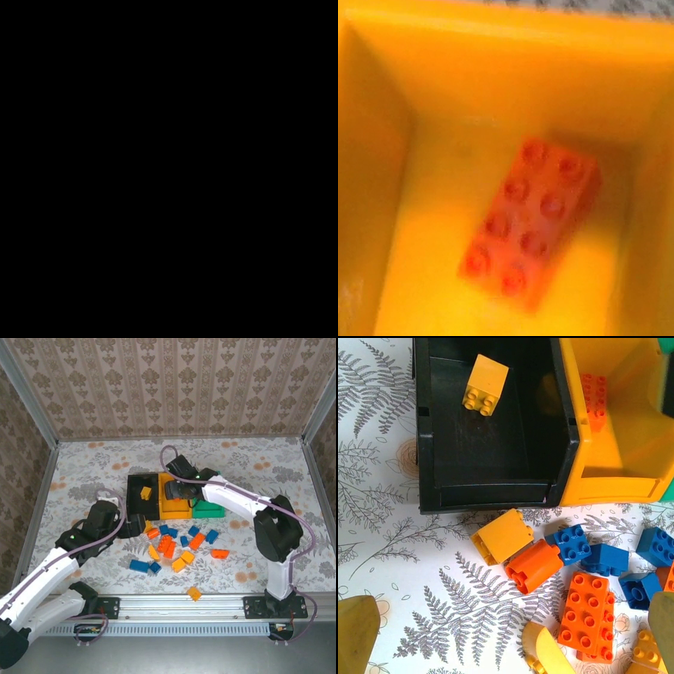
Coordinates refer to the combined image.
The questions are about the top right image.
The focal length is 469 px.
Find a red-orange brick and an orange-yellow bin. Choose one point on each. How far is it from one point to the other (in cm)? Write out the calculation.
Red-orange brick: pixel (528, 221), depth ≈ 17.9 cm
Orange-yellow bin: pixel (379, 183), depth ≈ 18.3 cm
Offset in the image plane ≈ 6.0 cm
Depth offset = 18.3 - 17.9 = 0.4 cm
Distance = sqrt(offset in the image plane^2 + depth offset^2) = sqrt(6.0^2 + 0.4^2) = 6.0 cm
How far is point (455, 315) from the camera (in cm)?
19.9
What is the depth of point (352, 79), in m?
0.149
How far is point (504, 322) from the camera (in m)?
0.197
